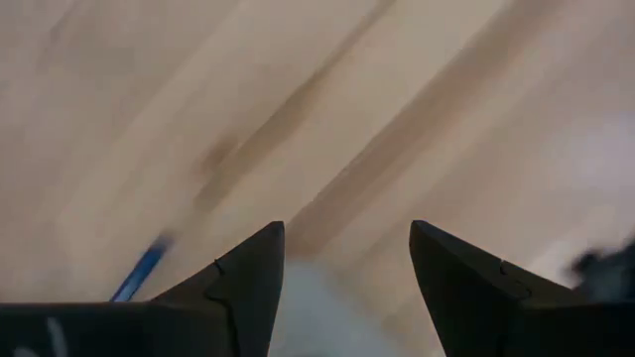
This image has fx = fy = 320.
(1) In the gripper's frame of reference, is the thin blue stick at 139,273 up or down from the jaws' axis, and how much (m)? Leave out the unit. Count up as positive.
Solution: -0.05
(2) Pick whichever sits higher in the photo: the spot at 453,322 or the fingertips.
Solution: the fingertips
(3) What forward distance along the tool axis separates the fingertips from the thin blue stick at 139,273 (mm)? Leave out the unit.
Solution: 47
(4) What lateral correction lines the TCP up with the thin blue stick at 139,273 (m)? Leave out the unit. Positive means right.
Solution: -0.11
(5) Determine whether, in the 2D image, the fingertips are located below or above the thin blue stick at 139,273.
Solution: above
